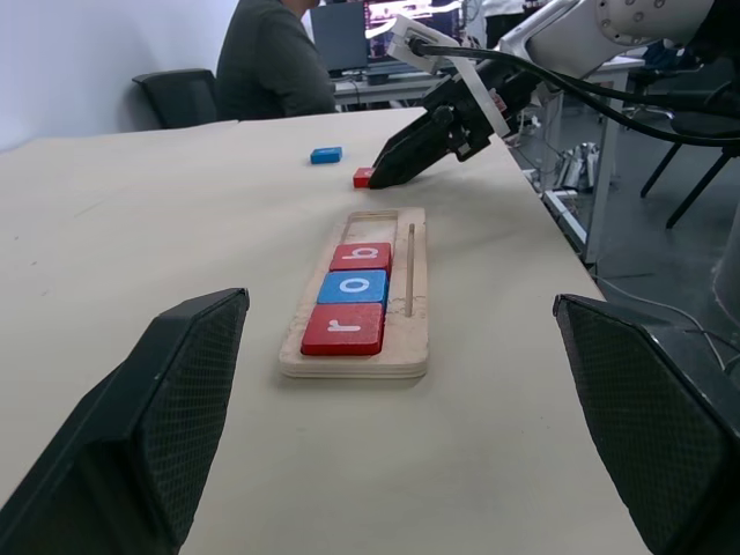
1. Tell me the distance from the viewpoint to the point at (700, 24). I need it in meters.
Roughly 0.284 m from the viewpoint.
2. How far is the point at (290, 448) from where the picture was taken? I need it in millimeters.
Maybe 170 mm.
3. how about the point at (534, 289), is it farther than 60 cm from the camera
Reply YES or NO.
NO
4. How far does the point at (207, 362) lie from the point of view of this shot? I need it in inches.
I'd estimate 3.0 in.
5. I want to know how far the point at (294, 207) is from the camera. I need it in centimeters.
Estimated at 40.1 cm.
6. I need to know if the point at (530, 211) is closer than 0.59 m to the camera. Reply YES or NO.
YES
